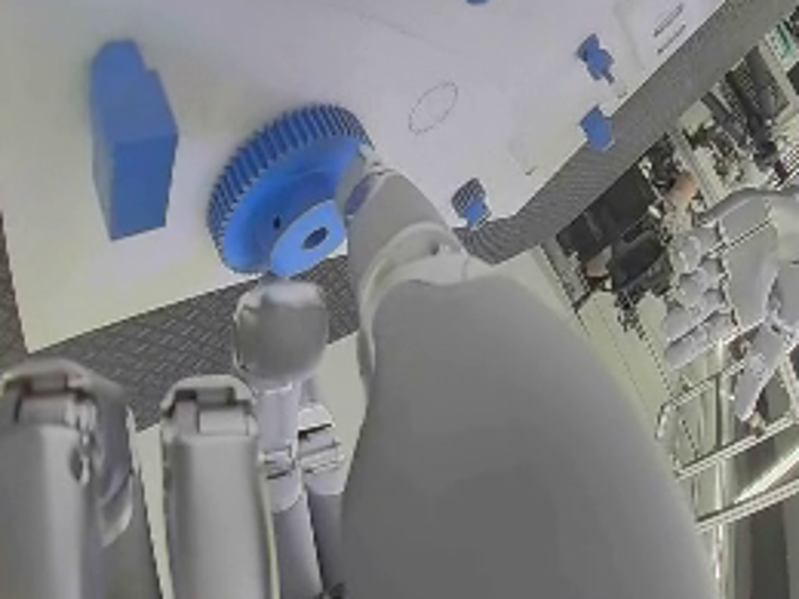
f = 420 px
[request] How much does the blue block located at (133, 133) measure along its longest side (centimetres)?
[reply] 2.8
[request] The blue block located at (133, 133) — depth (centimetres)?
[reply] 5.3
